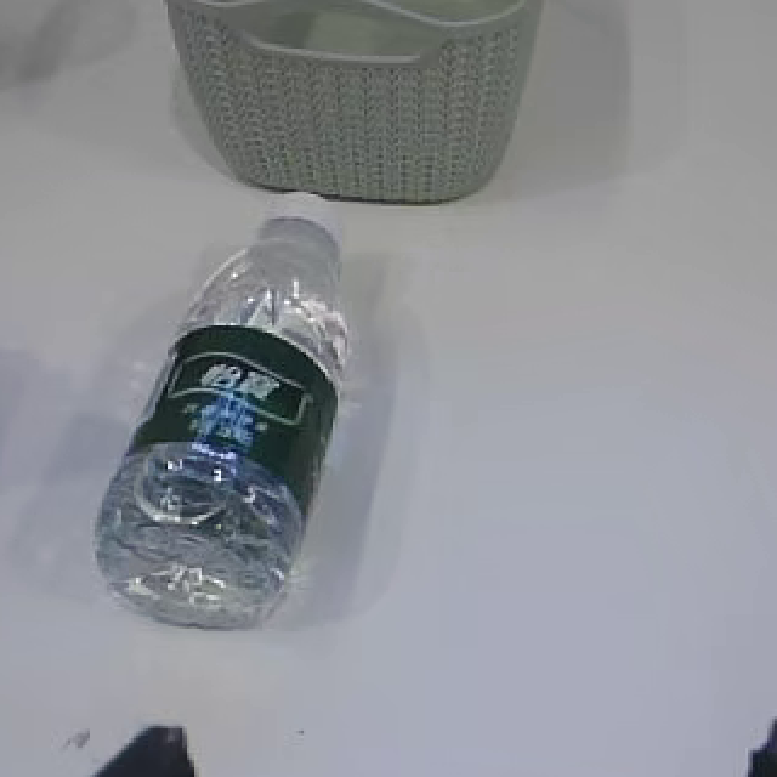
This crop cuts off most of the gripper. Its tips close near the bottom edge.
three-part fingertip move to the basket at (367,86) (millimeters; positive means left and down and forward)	(+33, -30, +396)
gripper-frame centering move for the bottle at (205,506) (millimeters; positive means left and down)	(+75, +72)
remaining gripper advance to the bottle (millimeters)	223
